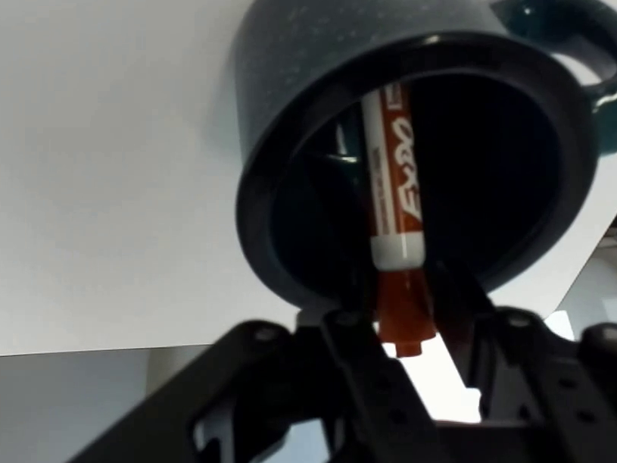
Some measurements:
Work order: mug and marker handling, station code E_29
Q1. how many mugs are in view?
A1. There is one mug.

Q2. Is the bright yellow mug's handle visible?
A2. The mug is dark, not yellow; its handle is visible at upper right.

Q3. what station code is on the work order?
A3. The station code is E_29.

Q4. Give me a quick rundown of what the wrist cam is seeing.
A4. A dark glazed mug is on a white surface, with its opening facing the camera. An Expo marker with a red-orange cap is at the mug's opening, and black gripper fingers are at the bottom of the frame around the cap end.

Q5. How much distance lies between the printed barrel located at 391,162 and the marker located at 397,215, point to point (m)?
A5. 0.016

